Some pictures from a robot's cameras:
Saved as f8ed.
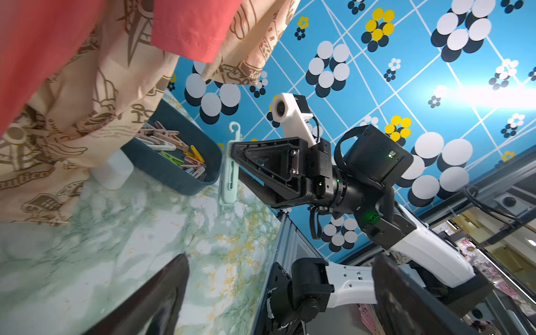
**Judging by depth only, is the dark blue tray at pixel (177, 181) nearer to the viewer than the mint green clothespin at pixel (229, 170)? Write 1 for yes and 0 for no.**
0

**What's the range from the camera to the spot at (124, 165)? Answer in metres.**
Roughly 0.316m from the viewpoint.

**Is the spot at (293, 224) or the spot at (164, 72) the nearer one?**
That's the spot at (164, 72).

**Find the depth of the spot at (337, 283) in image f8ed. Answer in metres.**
Depth: 0.358m.

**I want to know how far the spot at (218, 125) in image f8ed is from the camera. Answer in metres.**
0.706m from the camera.

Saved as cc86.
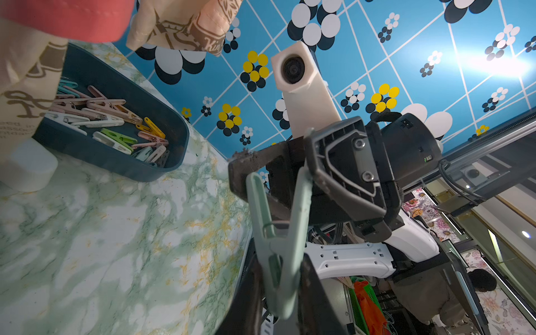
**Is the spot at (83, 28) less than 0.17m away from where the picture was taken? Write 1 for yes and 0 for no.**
1

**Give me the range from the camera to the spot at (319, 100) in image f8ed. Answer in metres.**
Approximately 0.609m.

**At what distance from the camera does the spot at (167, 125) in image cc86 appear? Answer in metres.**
It's 0.440m away.

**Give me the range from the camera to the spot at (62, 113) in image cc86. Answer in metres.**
About 0.294m from the camera.

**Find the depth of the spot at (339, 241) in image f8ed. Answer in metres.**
Estimated at 0.713m.

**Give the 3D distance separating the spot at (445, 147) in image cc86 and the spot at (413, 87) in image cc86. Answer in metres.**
It comes to 0.219m.

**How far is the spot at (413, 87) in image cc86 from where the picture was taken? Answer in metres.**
About 0.516m from the camera.

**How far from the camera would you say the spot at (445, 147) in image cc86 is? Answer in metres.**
It's roughly 0.581m from the lens.

